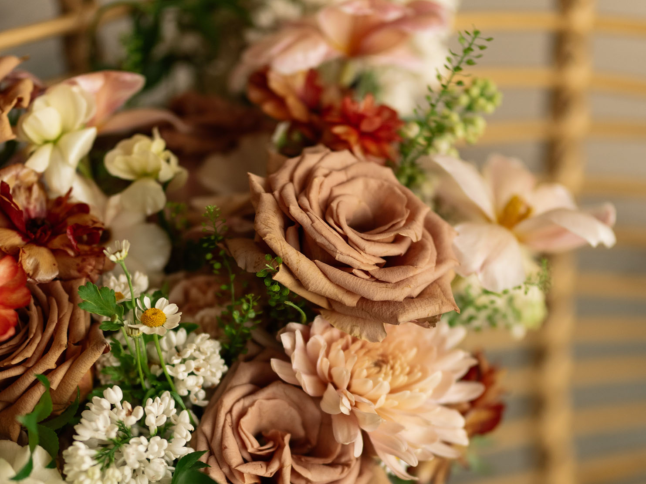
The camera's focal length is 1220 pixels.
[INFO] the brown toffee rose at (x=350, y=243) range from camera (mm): 403
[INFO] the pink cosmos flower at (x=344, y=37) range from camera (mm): 482
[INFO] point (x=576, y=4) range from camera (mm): 605
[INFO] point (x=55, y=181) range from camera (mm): 428
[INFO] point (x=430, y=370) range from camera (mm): 427
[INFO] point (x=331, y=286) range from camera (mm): 397
